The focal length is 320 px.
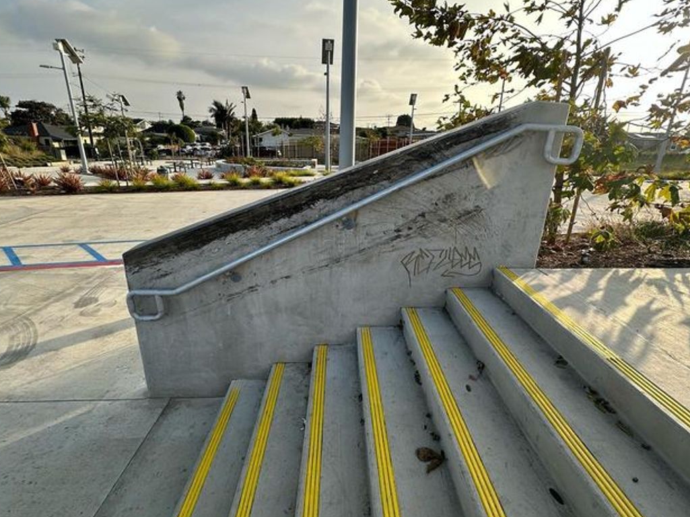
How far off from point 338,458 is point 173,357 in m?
1.65

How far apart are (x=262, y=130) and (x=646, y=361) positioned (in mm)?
63335

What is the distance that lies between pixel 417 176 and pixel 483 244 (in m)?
0.78

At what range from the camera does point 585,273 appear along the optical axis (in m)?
2.44

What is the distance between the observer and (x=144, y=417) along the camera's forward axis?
97.6 inches

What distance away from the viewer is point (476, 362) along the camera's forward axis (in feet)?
6.37

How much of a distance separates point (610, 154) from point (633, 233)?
6.45 feet

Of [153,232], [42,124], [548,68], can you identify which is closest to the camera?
[548,68]

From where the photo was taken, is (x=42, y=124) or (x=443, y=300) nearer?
(x=443, y=300)

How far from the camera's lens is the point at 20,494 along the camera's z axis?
1917 millimetres

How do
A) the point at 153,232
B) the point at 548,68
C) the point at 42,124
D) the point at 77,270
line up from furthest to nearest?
the point at 42,124, the point at 153,232, the point at 77,270, the point at 548,68

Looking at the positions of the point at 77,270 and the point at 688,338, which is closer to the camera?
the point at 688,338

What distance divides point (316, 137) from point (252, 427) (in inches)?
1499

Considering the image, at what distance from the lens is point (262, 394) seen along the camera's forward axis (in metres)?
2.49

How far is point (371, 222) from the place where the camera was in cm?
228

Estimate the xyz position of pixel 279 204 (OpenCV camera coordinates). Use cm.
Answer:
(-46, -40, 225)

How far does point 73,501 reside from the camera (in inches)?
74.2

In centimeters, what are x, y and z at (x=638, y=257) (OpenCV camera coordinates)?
(296, -2, 312)

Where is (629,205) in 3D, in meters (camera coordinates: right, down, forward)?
(2.72, -0.51, 2.93)

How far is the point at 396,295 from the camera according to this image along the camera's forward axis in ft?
8.18

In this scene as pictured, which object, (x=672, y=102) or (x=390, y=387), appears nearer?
(x=390, y=387)

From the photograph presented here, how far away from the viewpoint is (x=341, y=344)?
2.62m

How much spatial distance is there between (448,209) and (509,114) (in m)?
0.76
